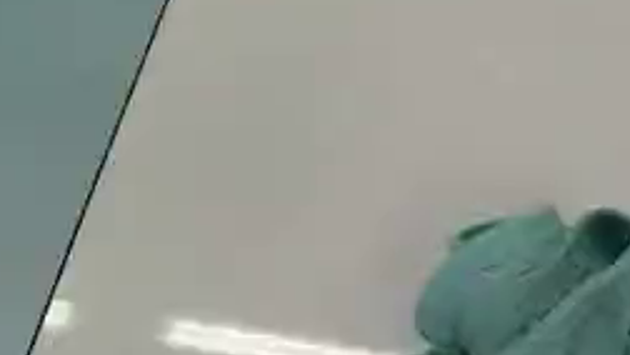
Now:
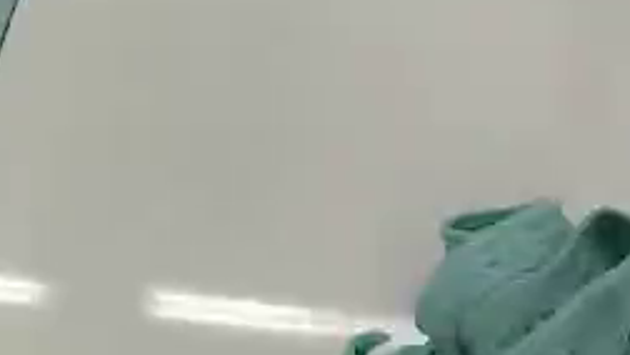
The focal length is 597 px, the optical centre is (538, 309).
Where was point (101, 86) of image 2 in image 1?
[196, 257]
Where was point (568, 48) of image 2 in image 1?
out of view
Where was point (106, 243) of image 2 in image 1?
out of view
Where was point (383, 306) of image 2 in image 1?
out of view
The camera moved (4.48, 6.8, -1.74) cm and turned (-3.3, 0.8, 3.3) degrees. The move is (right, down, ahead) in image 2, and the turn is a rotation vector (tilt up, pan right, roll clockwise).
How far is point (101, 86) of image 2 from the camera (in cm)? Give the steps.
Match in image 1: (196, 257)
Lens distortion: small
Without the rotation = (196, 257) rotated by (3.3, -0.8, -3.3) degrees = (179, 242)
Parallax in y = 242 - 86 = 156 px
Pixels from centre = 242 - 309 = -67 px
Depth = (focal length · move down - pixels from centre · move ahead) / parallax = (597 · 6.8 - (-67) · (-1.74)) / 156 = (4059.6 - 116.58) / 156 = 3943.02 / 156 = 25.3 cm
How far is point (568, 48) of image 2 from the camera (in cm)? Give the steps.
Match in image 1: out of view, so can't triangulate
Depth ≈ 25.0 cm
